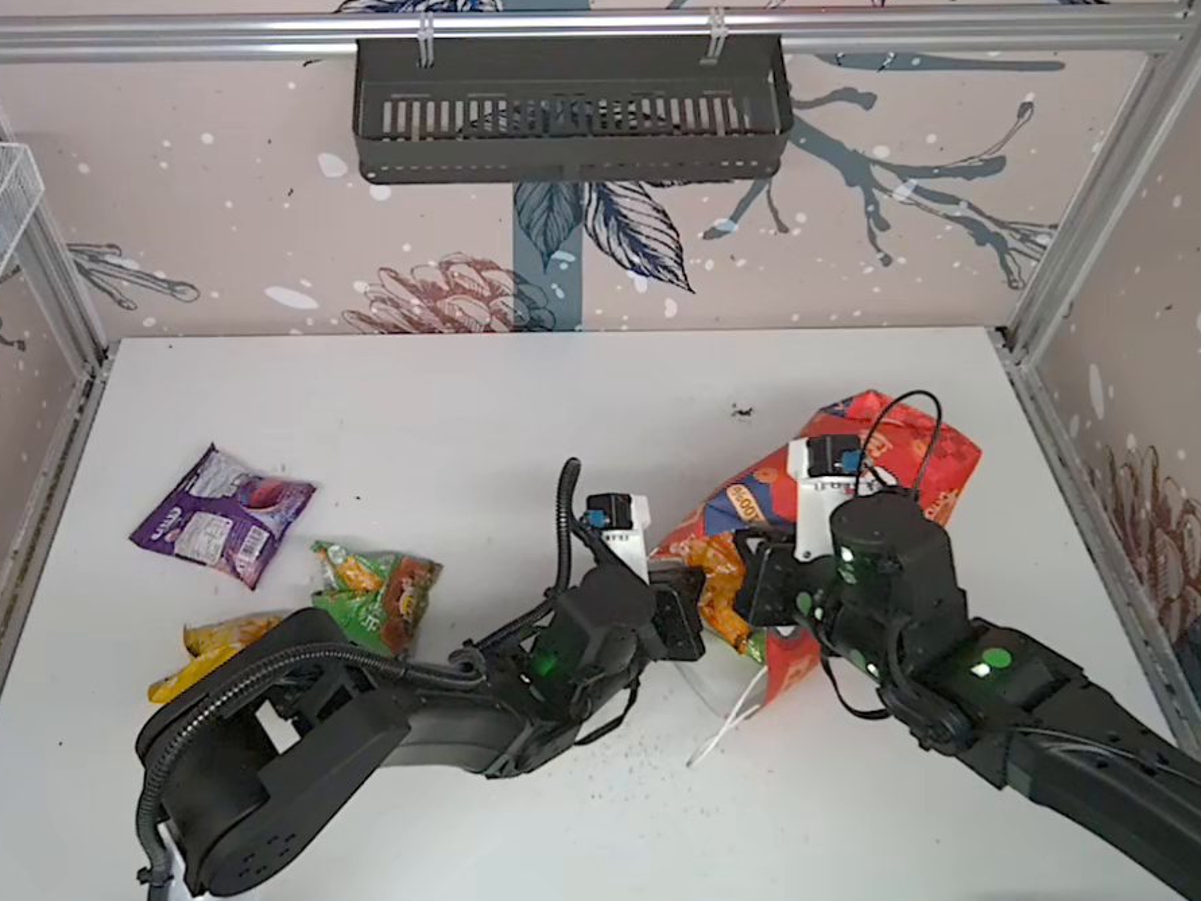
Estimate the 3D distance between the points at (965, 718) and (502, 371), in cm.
76.2
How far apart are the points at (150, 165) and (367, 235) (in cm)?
24.8
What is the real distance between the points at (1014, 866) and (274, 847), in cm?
65.4
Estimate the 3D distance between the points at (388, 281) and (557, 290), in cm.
20.9
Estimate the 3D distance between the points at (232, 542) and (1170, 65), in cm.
103.8
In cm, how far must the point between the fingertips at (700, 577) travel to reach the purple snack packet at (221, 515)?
49.0
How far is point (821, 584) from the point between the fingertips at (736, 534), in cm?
13.2
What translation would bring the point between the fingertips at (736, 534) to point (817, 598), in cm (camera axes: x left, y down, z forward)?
-2.6, 3.0, -13.0
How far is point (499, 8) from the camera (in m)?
0.96
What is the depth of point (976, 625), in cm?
62.2
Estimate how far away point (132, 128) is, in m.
1.05
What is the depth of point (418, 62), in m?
0.93
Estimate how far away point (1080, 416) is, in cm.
115.8
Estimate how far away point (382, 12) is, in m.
0.96
